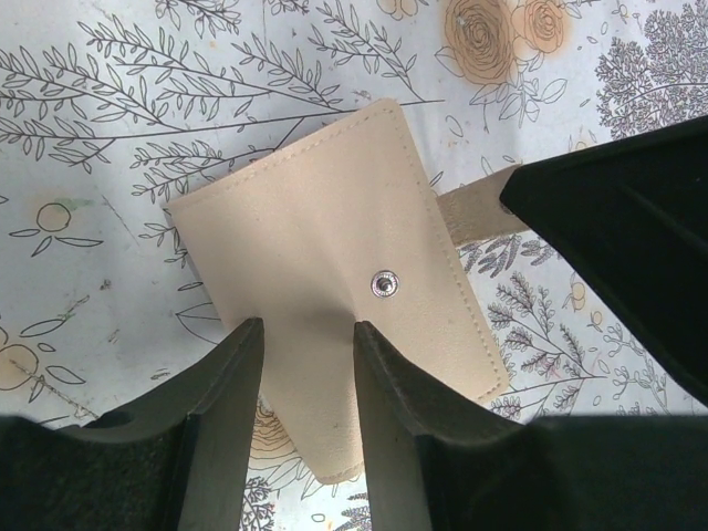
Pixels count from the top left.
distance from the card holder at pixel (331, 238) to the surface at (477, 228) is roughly 0.05 meters
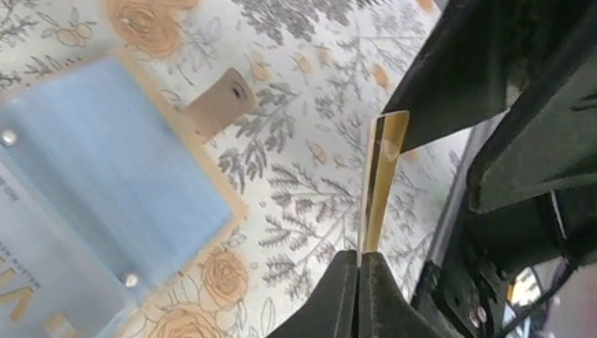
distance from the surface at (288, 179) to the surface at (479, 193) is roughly 0.21 meters
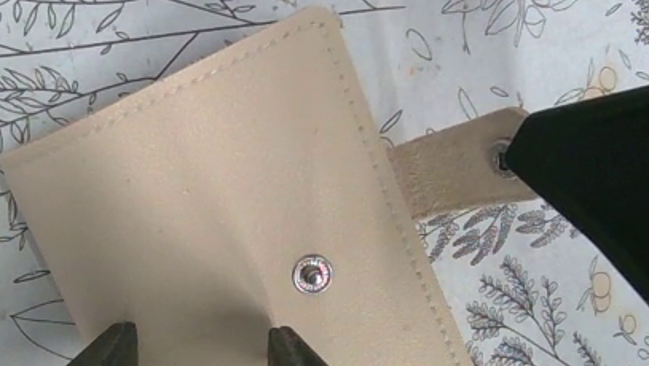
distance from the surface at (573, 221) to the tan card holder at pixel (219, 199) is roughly 0.07 meters
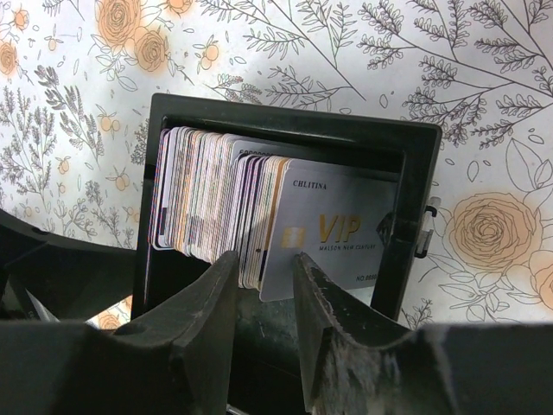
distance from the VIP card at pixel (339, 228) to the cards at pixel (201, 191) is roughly 0.06 meters
